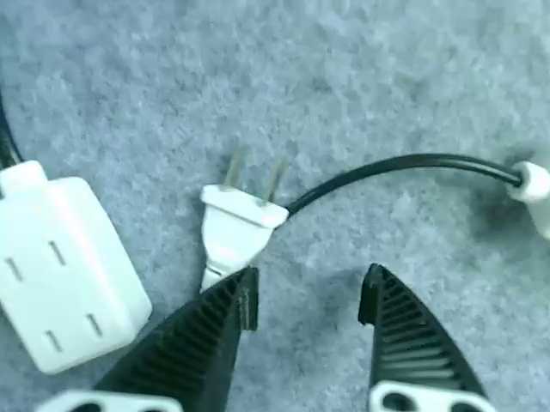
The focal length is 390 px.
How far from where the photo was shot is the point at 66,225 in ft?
0.42

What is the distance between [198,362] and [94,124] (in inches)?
3.72

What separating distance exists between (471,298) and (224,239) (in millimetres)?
101

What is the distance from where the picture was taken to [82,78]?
0.13 metres

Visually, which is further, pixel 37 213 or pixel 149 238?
pixel 149 238

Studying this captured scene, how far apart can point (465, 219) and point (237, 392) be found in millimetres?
115

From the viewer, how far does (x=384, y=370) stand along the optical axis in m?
0.08

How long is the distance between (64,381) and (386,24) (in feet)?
0.60

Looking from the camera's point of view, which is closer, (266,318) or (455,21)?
(455,21)

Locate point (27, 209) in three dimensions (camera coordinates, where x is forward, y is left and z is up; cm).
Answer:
(12.5, 8.3, -0.1)

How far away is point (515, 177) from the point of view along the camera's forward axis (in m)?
0.13

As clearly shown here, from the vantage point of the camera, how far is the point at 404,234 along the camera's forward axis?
147 mm

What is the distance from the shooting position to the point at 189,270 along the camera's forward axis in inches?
5.96

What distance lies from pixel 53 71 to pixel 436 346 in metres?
0.14

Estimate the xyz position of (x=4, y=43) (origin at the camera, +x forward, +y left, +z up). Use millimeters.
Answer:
(129, 94, 55)

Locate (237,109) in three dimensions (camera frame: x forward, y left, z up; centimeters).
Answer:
(13.7, 1.7, 3.4)

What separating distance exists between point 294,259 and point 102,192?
0.248 feet

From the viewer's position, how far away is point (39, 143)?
0.14 meters

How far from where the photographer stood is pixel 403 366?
0.277ft

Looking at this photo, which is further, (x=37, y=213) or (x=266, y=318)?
(x=266, y=318)

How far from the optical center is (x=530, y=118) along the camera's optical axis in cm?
14.1
